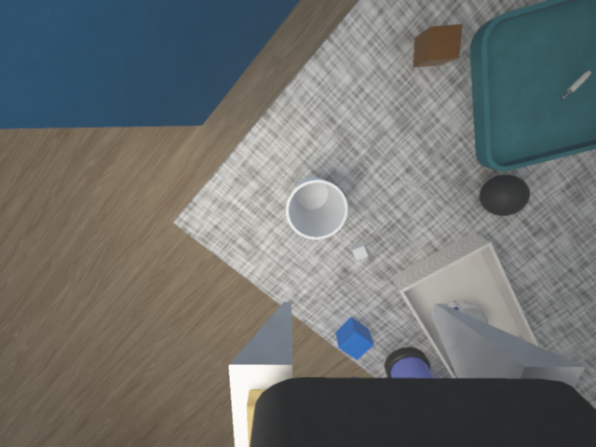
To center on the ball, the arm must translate right.
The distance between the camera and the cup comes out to 19.2 inches.
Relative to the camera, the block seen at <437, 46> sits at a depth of 14.7 inches.
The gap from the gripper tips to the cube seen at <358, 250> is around 14.5 inches.
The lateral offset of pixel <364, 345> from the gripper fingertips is 3.9 inches right.
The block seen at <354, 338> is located 17.0 inches from the end effector's fingertips.
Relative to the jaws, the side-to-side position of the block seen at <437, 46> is 6.1 inches right.
